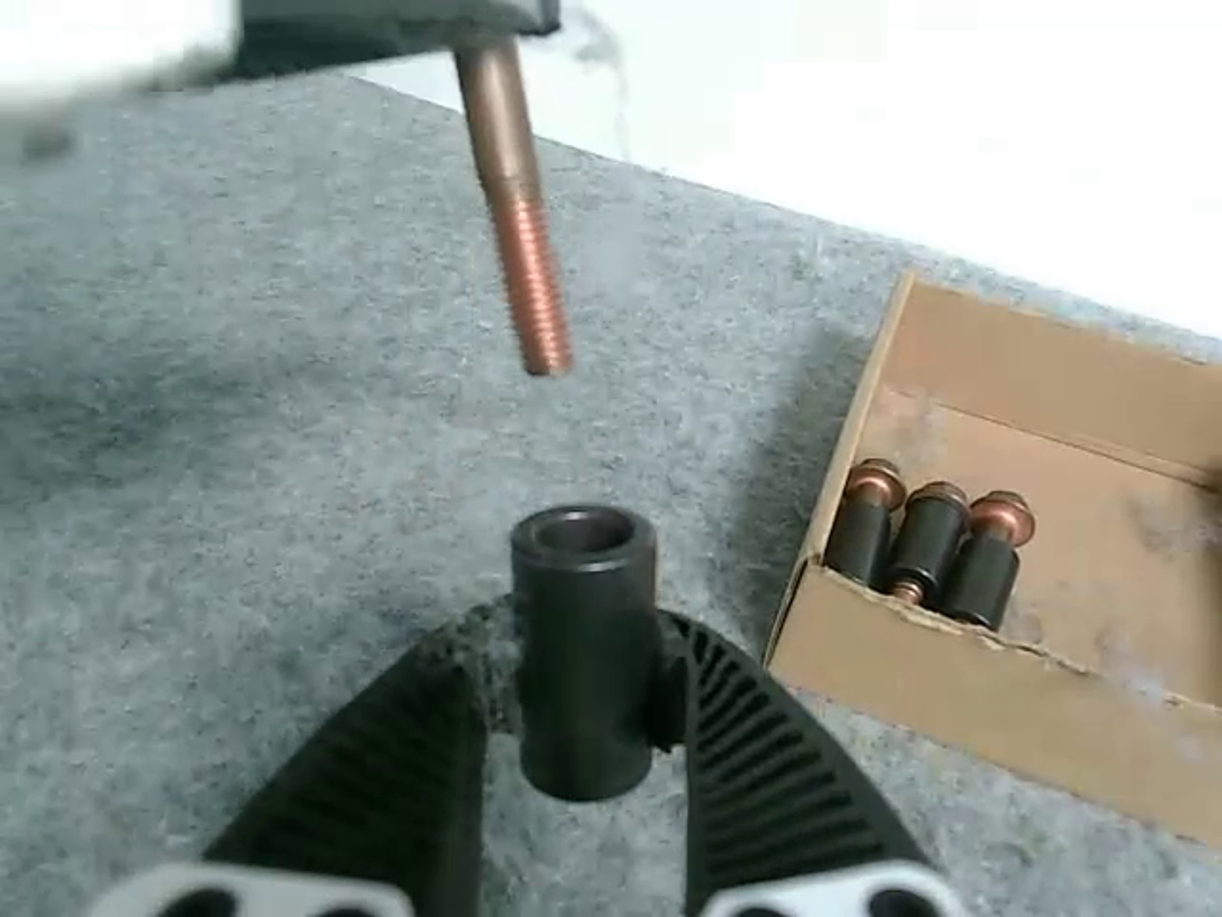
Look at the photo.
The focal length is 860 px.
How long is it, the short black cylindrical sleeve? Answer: It's 3.8 centimeters long.
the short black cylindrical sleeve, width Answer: I'd put it at 1.8 centimeters.
